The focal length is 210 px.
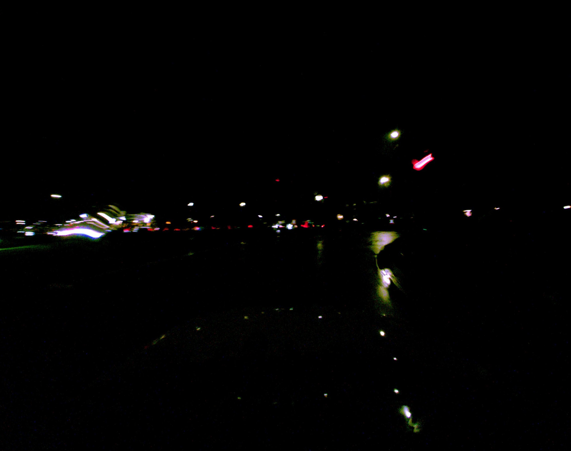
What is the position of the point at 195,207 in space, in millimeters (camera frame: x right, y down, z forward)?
(-12002, -2074, 27291)

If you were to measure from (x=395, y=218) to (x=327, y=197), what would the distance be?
1491 cm

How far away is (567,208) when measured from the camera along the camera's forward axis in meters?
7.51

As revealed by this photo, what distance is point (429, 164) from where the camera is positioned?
4818mm

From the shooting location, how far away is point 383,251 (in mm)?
9822

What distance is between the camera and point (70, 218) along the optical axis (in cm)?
3512

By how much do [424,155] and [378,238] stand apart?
1414 cm

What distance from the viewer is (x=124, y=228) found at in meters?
57.7

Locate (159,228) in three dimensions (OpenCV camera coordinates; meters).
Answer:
(-38.99, 1.27, 64.23)

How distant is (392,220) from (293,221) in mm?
20860

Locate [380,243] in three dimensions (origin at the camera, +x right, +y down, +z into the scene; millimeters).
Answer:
(6173, 1307, 14447)

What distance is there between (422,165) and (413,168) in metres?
0.19

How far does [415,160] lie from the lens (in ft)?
16.6

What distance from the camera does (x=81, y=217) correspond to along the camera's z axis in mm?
35963

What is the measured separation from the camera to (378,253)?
10.0 metres

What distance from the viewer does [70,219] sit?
1385 inches

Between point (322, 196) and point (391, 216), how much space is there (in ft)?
50.6
